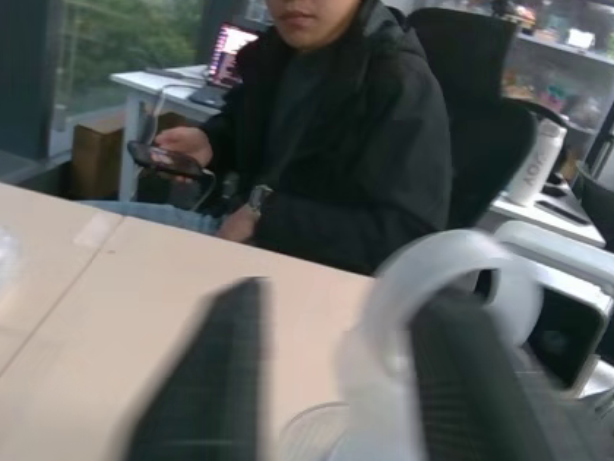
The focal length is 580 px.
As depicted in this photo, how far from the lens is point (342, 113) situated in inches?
35.51

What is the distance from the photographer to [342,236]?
870 millimetres

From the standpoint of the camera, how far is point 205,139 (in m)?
1.057

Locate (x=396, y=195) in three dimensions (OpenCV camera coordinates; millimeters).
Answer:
(133, -51, 869)

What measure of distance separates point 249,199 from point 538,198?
0.767 meters

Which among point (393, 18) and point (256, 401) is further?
point (393, 18)

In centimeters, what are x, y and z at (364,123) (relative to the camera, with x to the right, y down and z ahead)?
(8.8, -16.3, 89.9)

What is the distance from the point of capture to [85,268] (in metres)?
0.559

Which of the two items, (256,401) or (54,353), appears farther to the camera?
(54,353)

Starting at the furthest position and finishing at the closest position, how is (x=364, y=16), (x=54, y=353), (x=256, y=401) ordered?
(x=364, y=16), (x=54, y=353), (x=256, y=401)

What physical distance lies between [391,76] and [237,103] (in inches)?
11.59

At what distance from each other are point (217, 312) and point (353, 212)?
2.640ft

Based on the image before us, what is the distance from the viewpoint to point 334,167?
91.0cm

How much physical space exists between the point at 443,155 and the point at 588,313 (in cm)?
73.5

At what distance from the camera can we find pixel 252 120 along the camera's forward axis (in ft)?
3.231

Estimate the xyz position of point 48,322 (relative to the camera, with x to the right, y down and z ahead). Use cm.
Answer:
(-21.6, 7.7, 46.6)

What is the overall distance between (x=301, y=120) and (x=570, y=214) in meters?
0.725

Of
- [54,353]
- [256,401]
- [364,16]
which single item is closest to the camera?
[256,401]

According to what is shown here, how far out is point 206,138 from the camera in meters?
1.059

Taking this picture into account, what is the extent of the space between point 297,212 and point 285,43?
29.0 cm

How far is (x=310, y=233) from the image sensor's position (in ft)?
2.870

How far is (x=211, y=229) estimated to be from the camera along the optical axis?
3.214 ft
